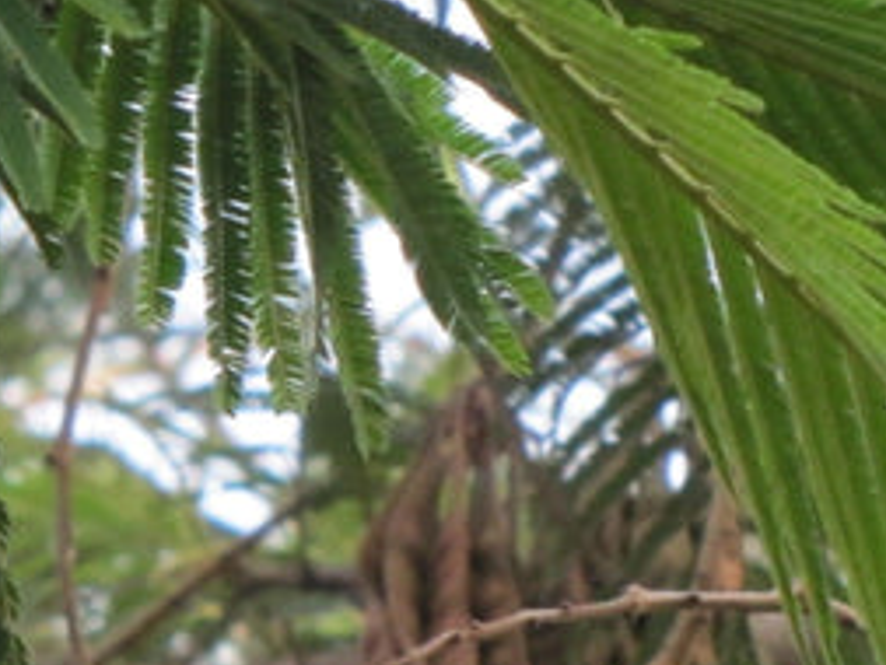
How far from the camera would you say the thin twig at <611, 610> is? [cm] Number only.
121.5
